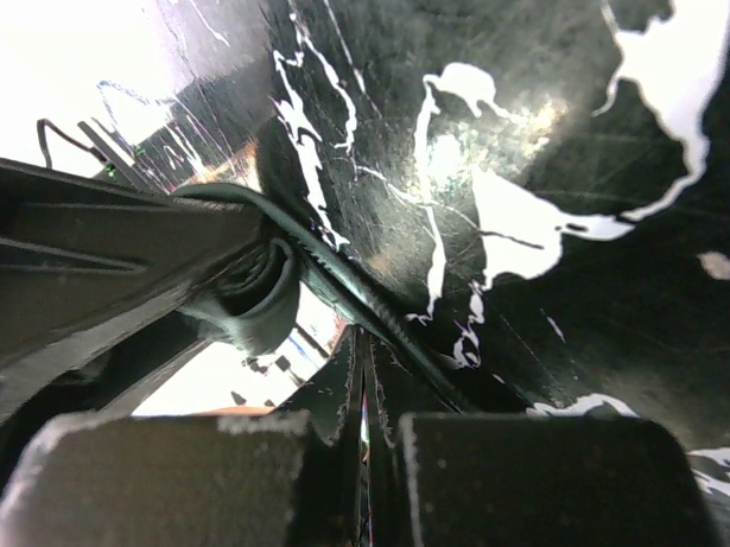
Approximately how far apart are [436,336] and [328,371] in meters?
0.028

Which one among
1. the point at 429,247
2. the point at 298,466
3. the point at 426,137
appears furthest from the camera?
the point at 429,247

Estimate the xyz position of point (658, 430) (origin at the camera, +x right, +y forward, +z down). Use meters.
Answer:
(0.022, 0.034, 0.012)

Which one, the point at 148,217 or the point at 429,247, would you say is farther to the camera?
the point at 148,217

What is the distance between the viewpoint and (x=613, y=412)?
0.073 meters

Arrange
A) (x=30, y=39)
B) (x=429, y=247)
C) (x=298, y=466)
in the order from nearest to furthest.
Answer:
(x=298, y=466)
(x=429, y=247)
(x=30, y=39)

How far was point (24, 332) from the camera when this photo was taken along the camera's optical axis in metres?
0.120

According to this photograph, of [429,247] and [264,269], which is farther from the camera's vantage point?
[264,269]

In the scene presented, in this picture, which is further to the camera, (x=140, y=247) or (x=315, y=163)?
(x=140, y=247)

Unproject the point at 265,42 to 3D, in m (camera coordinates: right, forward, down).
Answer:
(-0.016, 0.073, -0.037)

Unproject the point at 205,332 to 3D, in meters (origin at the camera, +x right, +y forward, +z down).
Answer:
(-0.052, 0.151, 0.019)

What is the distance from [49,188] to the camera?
0.446 ft

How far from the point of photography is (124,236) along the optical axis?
0.136 meters

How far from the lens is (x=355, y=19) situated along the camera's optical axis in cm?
5.3

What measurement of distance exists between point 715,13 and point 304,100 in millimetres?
60

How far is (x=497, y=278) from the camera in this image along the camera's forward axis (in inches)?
2.77

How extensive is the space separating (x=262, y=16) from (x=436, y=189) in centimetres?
3.6

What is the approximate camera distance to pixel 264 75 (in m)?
0.082

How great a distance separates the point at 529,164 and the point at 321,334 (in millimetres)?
227

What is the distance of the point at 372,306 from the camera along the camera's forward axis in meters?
0.125

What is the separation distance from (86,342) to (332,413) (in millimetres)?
79

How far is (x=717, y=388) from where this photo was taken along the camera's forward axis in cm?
5.1

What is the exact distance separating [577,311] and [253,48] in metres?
0.066
